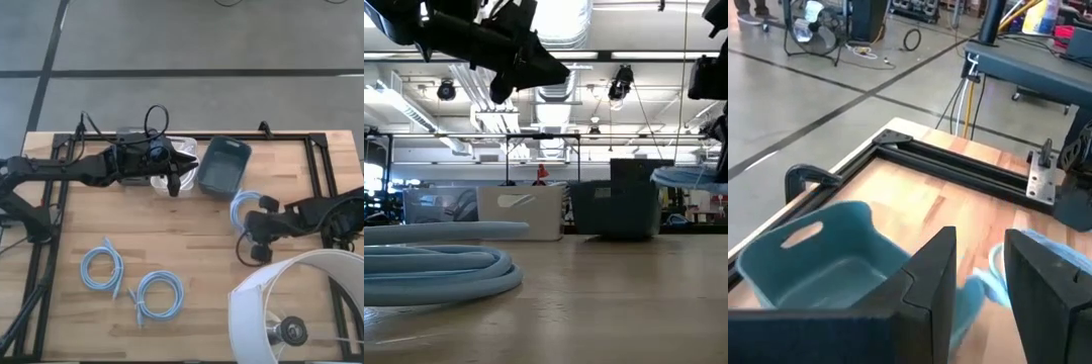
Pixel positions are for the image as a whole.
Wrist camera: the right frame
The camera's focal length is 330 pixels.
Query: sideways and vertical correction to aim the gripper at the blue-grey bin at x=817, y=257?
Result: 161 mm to the left / 145 mm down
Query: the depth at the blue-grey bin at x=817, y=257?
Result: 366 mm
